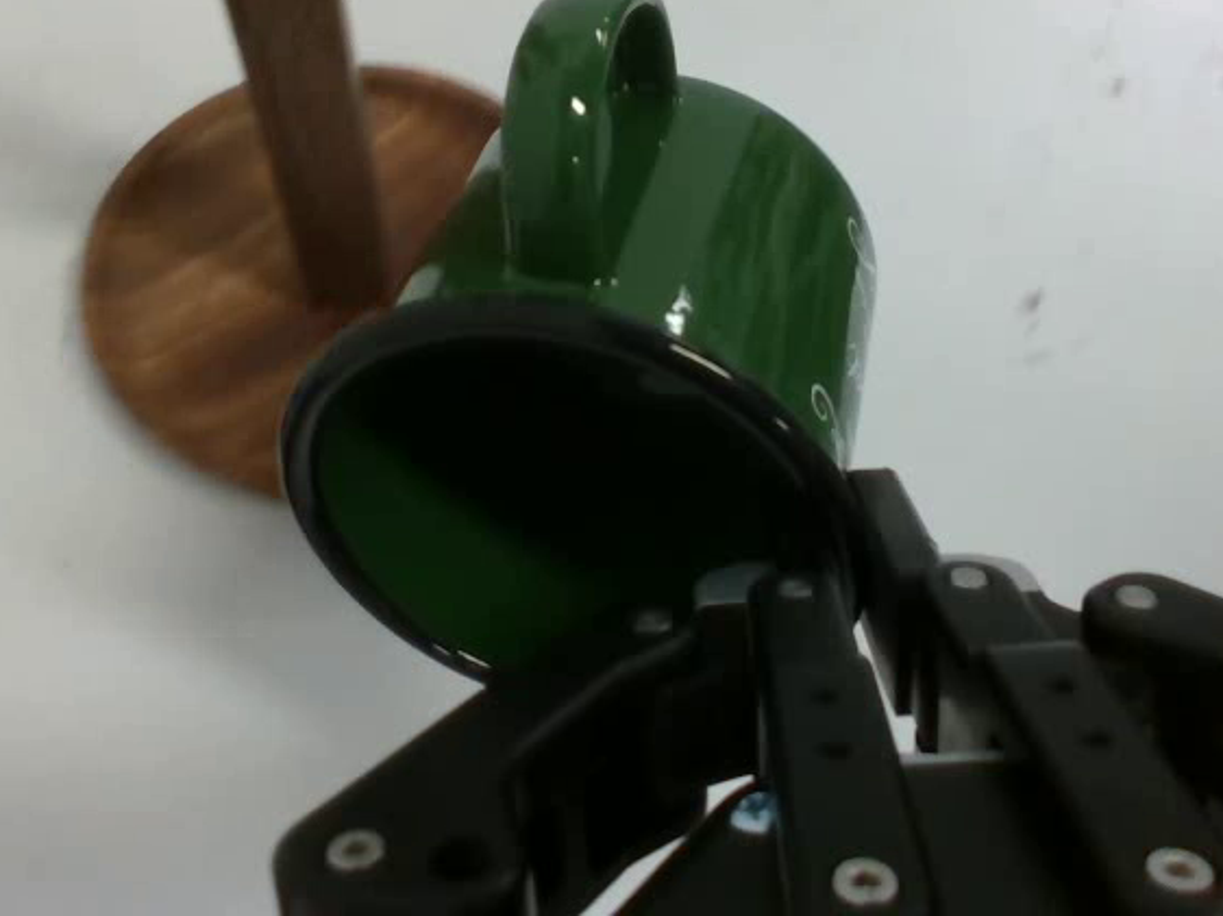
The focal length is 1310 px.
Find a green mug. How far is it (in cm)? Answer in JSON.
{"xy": [599, 405], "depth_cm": 22.5}
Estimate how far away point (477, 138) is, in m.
0.385
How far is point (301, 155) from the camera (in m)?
0.297
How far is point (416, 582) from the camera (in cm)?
21.6
